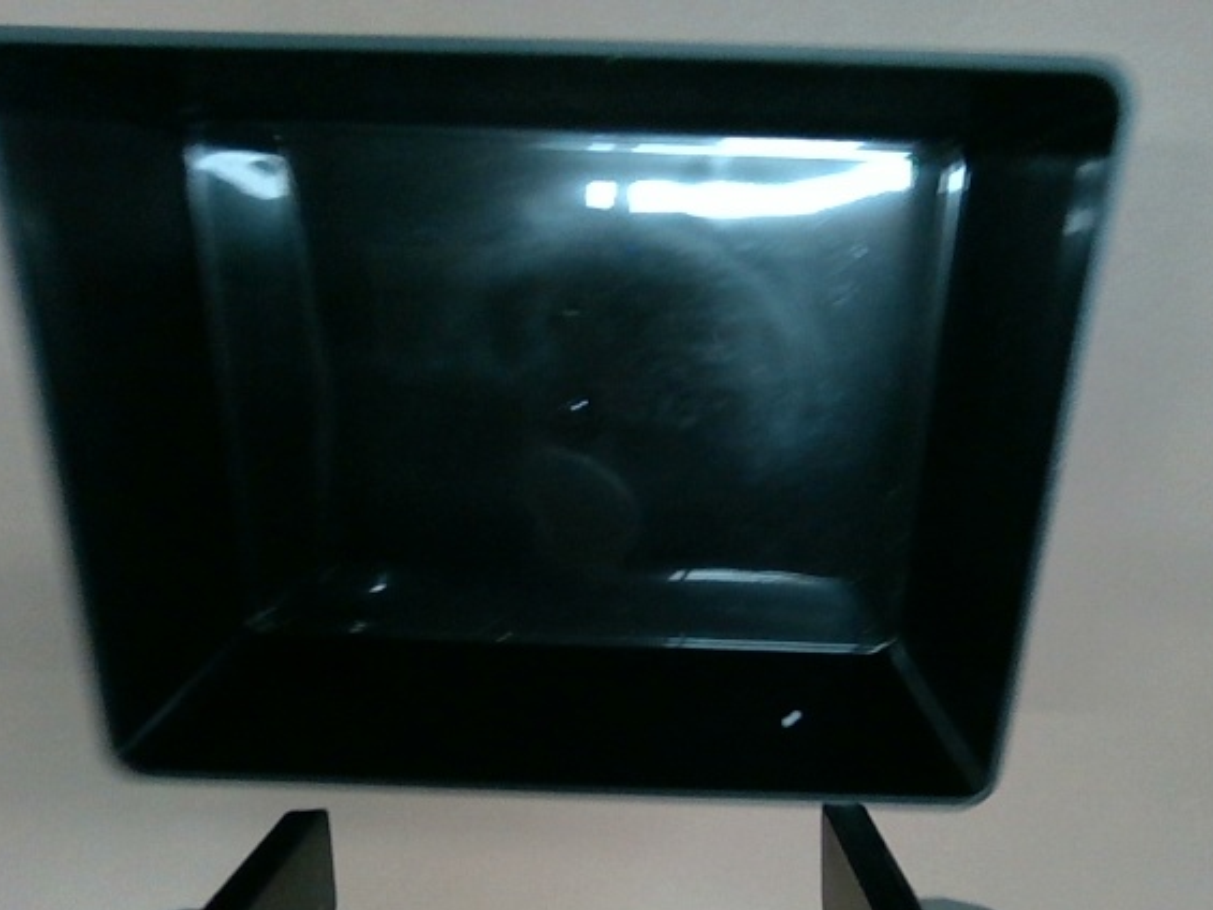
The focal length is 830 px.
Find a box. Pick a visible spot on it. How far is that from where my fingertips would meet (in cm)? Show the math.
Where the fingertips would meet: at (577, 820), depth ~ 16.4 cm
Box: at (1025, 539), depth ~ 27.6 cm
Forward = object depth - fingertip depth = 27.6 - 16.4 = 11.2 cm
Right of the fingertips ~ 14.2 cm
Down from the fingertips ~ -5.3 cm
Total distance = sqrt(forward**2 + right**2 + down**2) = sqrt(11.2**2 + 14.2**2 + (-5.3)**2) = 18.8 cm
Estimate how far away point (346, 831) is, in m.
0.427
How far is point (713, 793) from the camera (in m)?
0.303
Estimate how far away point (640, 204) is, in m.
0.324
